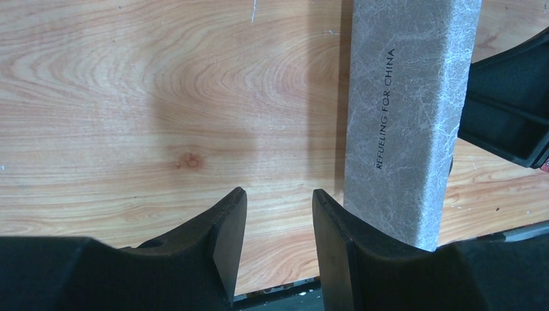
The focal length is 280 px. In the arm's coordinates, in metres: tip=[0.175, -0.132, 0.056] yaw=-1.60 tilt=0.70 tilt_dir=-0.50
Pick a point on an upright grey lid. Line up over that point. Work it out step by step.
Upright grey lid: at (401, 116)
Where the gripper would land: (253, 167)
Offset right in the picture ≈ 0.064 m
Offset up in the picture ≈ 0.041 m
Picture right, in the arm's axes = (cos(yaw), sin(yaw)) = (cos(-1.60), sin(-1.60)) = (-0.029, -1.000)
Picture up, in the arm's axes = (-sin(yaw), cos(yaw)) = (1.000, -0.029)
Move = offset right × picture right + offset up × picture up = 0.064 × (-0.029, -1.000) + 0.041 × (1.000, -0.029) = (0.039, -0.065) m
Goal = tip + move = (0.175, -0.132) + (0.039, -0.065) = (0.214, -0.197) m
Distance to move = √(0.039² + (-0.065)²) = 0.076 m
Already lined up (within 0.02 m)? 0.076 ≥ 0.02, so no
